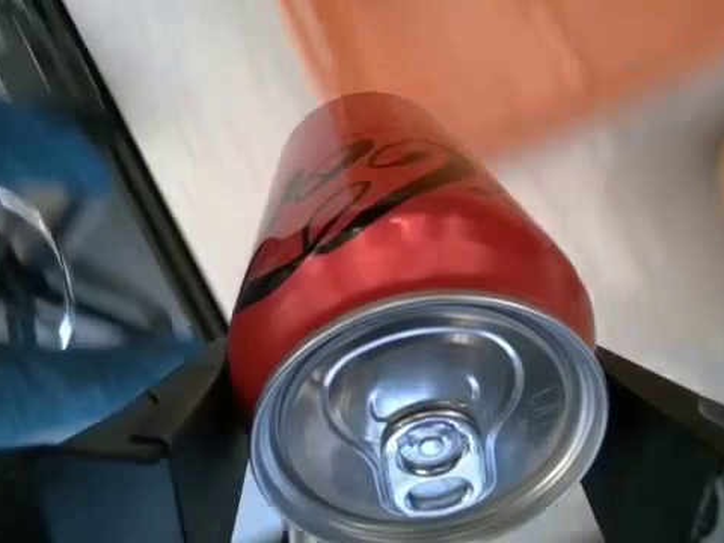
1. distance from camera to pixel x=414, y=436 in cm? Format: JSON
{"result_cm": 7.6}
2. distance from camera to pixel x=367, y=451 in cm? Format: JSON
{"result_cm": 7.9}
3. distance from camera to pixel x=380, y=457 in cm? Format: JSON
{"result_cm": 7.8}
4. distance from camera to pixel x=555, y=305 in cm? Format: JSON
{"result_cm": 7.2}
